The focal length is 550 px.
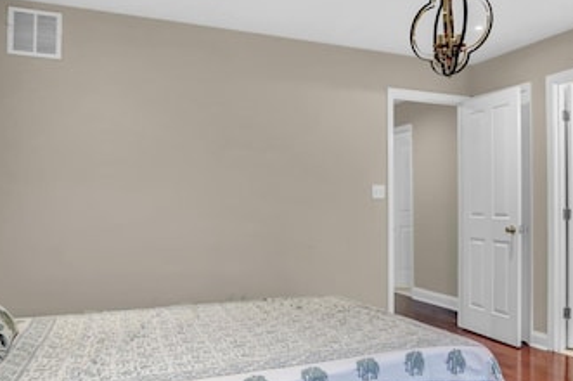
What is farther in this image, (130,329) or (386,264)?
(386,264)

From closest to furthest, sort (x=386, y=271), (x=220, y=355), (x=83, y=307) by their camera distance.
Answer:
(x=220, y=355) → (x=83, y=307) → (x=386, y=271)

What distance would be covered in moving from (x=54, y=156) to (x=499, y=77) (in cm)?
362

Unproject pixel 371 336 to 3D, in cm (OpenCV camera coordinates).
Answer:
(41, 69, 254)

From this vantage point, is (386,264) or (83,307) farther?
(386,264)

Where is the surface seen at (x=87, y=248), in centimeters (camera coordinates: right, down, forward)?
(-133, 40, 395)

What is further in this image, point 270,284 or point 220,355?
point 270,284

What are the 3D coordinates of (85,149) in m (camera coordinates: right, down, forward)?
(-1.34, -0.27, 3.97)

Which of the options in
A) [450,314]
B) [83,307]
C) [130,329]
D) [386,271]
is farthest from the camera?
[450,314]

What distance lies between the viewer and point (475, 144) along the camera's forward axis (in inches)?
190

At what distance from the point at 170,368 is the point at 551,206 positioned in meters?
3.28

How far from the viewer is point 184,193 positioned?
417 centimetres

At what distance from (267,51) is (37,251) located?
2191 millimetres

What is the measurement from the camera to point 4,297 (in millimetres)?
3789

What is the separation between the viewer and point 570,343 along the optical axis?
13.5 ft

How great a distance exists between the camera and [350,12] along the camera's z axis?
3866 millimetres

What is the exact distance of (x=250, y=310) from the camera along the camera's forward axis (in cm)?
337

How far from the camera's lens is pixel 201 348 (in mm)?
2443

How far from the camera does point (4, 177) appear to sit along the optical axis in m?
3.81

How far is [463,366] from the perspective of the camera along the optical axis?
2295 mm

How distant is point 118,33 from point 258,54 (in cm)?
101

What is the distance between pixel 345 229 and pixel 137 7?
2258 millimetres

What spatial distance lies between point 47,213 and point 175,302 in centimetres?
104
